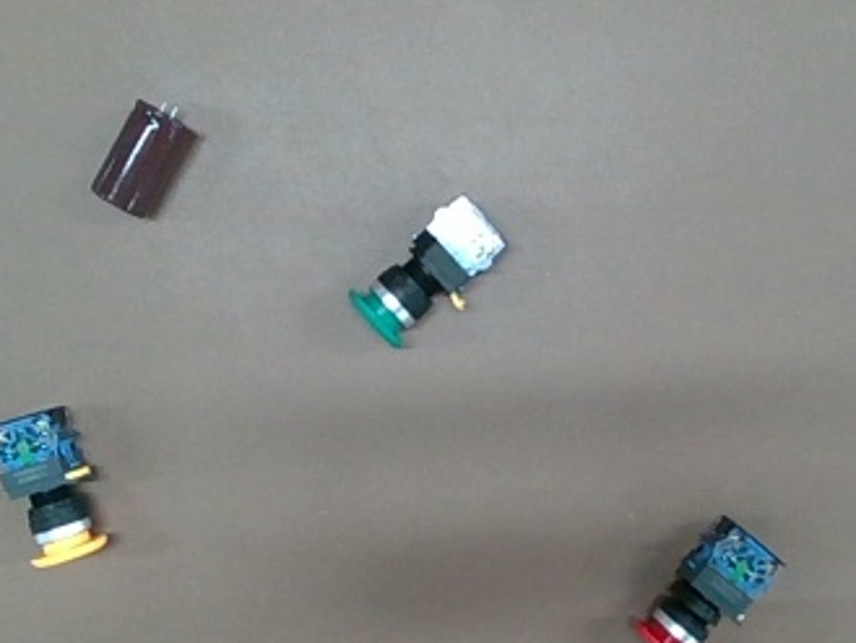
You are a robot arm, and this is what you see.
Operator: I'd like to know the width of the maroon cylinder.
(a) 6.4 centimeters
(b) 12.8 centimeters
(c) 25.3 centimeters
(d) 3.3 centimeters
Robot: (d)
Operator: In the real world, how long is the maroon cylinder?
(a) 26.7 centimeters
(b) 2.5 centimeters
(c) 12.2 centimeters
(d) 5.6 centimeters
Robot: (d)
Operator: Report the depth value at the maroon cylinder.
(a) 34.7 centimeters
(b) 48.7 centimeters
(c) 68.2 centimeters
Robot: (b)
